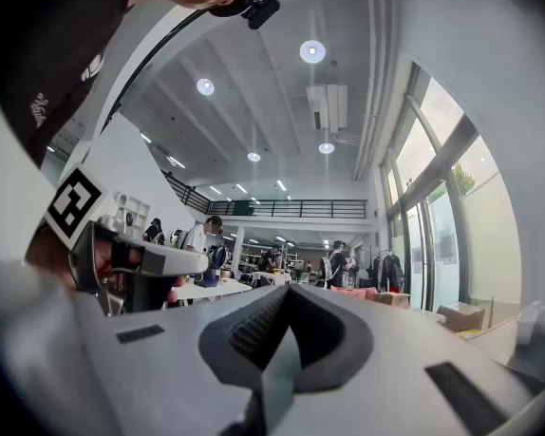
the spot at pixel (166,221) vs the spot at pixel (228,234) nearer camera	the spot at pixel (166,221)
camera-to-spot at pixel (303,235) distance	598cm
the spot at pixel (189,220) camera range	448cm
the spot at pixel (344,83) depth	241cm
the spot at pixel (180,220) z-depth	407cm
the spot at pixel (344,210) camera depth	496cm
